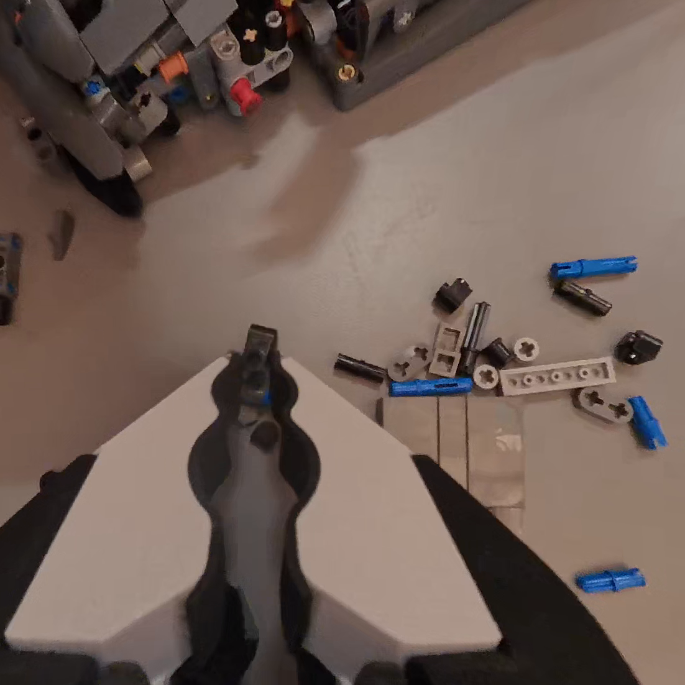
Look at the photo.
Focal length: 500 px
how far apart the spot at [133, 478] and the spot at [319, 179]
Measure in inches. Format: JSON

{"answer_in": 5.1}

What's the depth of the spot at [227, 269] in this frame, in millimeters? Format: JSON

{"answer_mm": 170}

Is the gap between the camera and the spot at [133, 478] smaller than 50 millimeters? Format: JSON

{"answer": false}

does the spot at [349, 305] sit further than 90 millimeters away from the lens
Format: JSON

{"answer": true}

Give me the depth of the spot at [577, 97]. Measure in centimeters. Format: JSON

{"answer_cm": 19.3}

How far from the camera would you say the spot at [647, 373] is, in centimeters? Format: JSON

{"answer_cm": 17.1}

